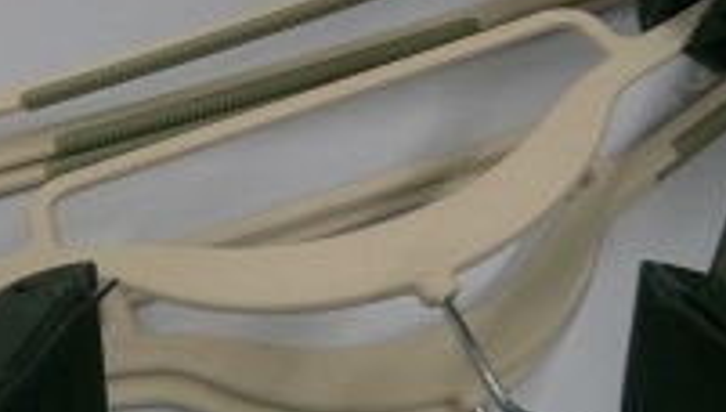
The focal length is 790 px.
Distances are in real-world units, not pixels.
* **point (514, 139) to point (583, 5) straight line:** 77 millimetres.
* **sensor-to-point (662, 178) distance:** 260 millimetres.
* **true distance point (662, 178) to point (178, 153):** 153 millimetres.
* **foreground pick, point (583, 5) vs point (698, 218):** Point (698, 218).
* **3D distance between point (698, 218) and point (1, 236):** 209 millimetres.
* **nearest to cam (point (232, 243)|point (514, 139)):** Point (232, 243).
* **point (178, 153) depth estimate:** 244 millimetres.
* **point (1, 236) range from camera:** 219 millimetres.
